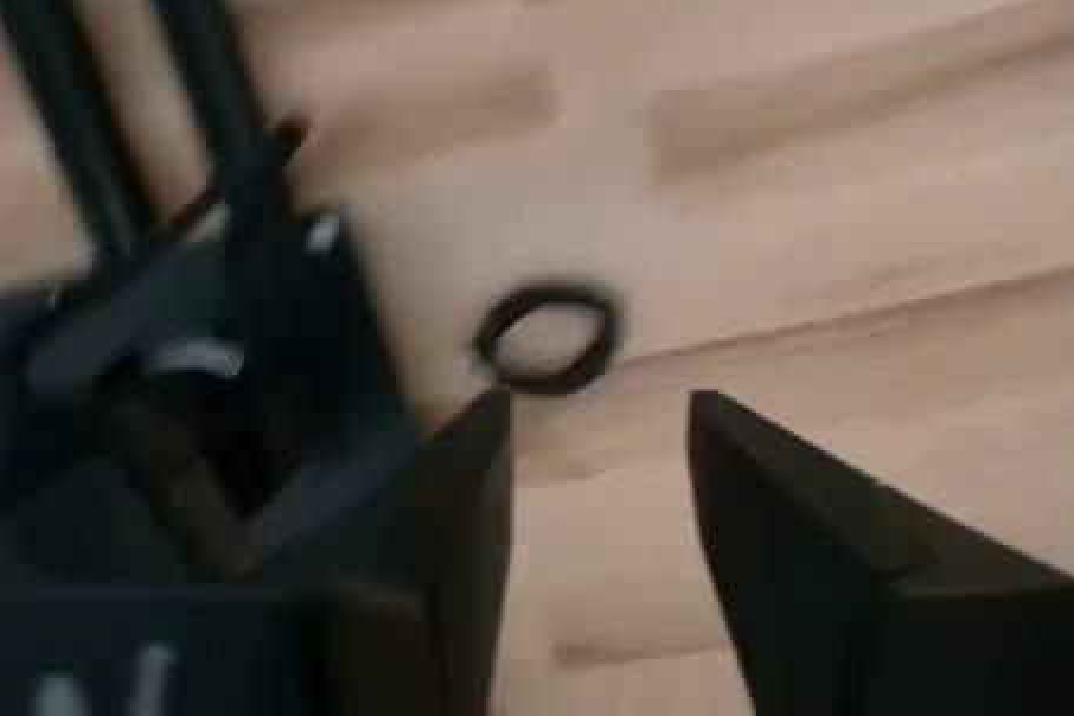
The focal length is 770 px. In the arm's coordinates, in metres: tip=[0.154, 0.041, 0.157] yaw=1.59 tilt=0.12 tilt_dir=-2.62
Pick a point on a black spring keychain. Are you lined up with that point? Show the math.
Black spring keychain: at (546, 340)
Going straight down, the gripper lands at: (593, 231)
Gap right in the picture ≈ -0.017 m
Gap up in the picture ≈ -0.044 m
Picture right, in the arm's axes = (cos(yaw), sin(yaw)) = (cos(1.59), sin(1.59)) = (-0.019, 1.000)
Picture up, in the arm's axes = (-sin(yaw), cos(yaw)) = (-1.000, -0.019)
Move = gap right · picture right + gap up · picture up = -0.017 · (-0.019, 1.000) + (-0.044) · (-1.000, -0.019) = (0.044, -0.016) m
Goal = tip + move = (0.154, 0.041) + (0.044, -0.016) = (0.198, 0.025) m
Length of the move = √(0.044² + (-0.016)²) = 0.047 m
Lined up (within 0.02 m)? 0.047 ≥ 0.02, so no
